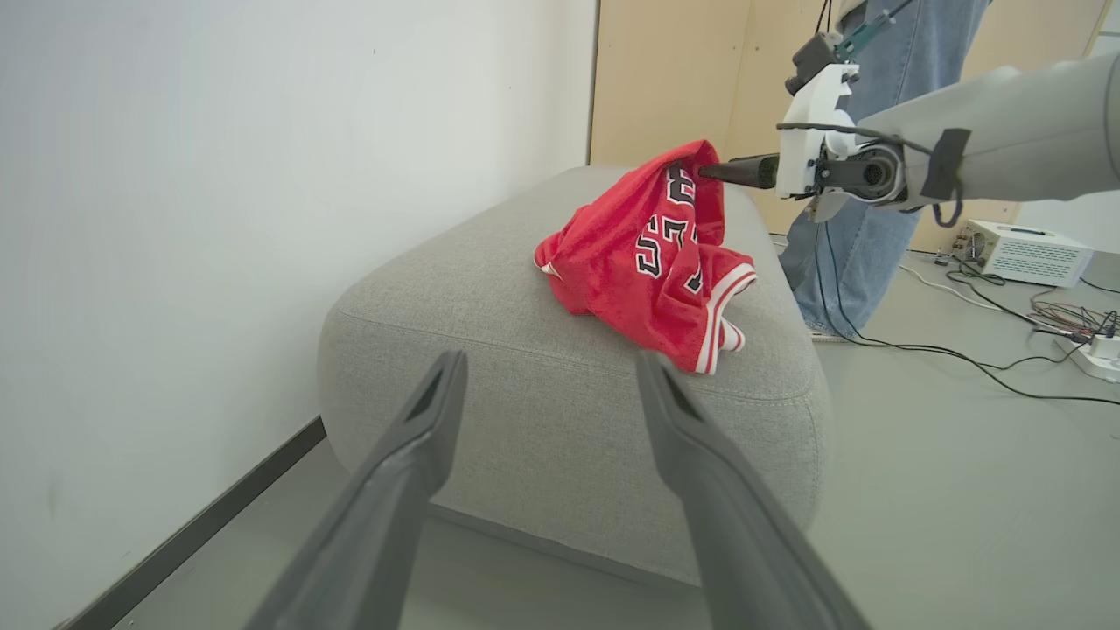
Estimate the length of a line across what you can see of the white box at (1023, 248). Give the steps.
Physical span ~ 20.7 cm
Edge pixels: (1018, 282), (1027, 227)
Span in pixels = sqrt((1027 - 1018)**2 + (282 - 227)**2) = 56 px
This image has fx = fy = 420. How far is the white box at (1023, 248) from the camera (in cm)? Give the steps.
Distance from the camera = focal length * physical span / span in pixels = 420 * 20.7 / 56 = 155.2 cm
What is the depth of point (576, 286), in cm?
38.9
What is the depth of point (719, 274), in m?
0.38
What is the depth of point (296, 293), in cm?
63.7
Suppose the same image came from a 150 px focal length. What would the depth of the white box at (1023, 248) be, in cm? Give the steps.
Distance from the camera = focal length * physical span / span in pixels = 150 * 20.7 / 56 = 55.4 cm
